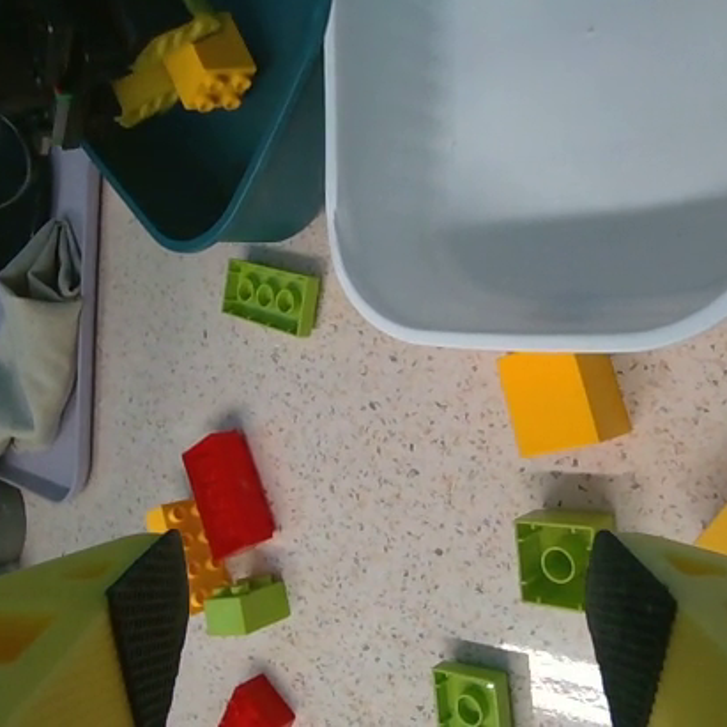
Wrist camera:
If the arm adds an item to the right end of the row formed by the green lego seen at [273, 298] and the green brick seen at [473, 696], which one does it go next to, the green lego seen at [273, 298] or the green brick seen at [473, 696]?
the green brick

Which way should the wrist camera pan, left or right, to bring the white tray seen at [572, 59] to the middle of the image?
right

If paint floods the photo upward from the bottom, does the green lego seen at [273, 298] stay clear of it longer than the green brick seen at [473, 696]?
yes

Which vertical rule-of-thirds line is the white tray seen at [572, 59] nearer to: left or right?
right

